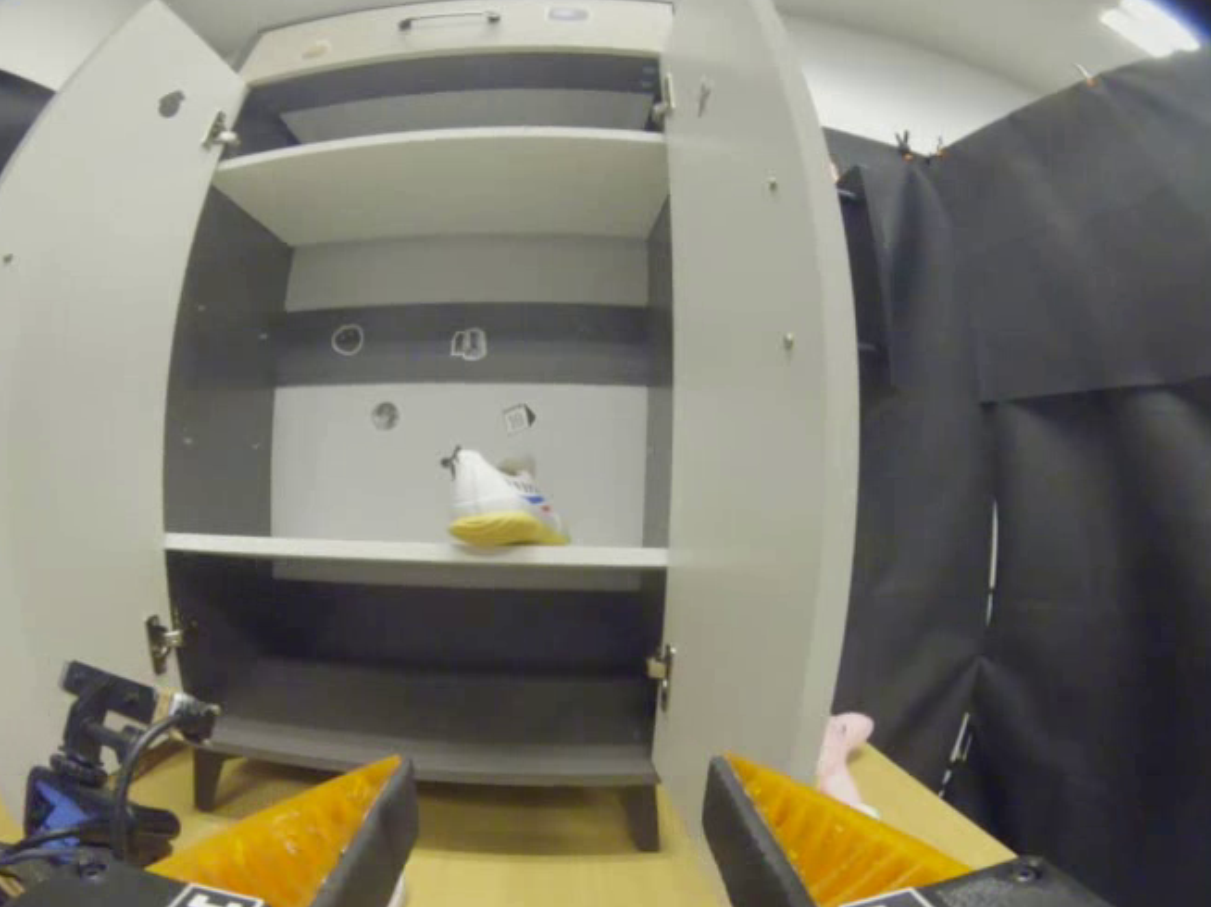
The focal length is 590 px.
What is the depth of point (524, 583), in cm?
73.1
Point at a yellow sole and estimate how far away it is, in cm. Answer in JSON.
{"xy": [491, 530], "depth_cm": 44.1}
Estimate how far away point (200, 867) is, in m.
0.080
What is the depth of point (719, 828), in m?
0.128
